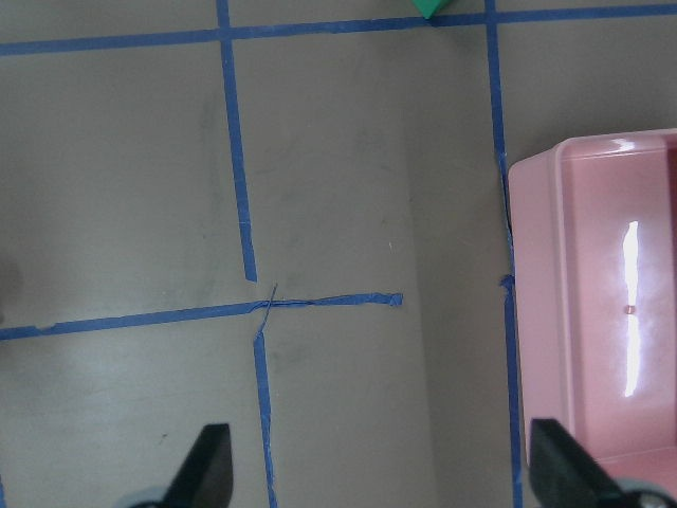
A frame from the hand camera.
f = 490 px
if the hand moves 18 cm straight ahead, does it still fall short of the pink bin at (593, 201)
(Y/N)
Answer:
Y
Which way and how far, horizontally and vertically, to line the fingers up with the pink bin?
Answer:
right by 22.6 cm, up by 8.0 cm
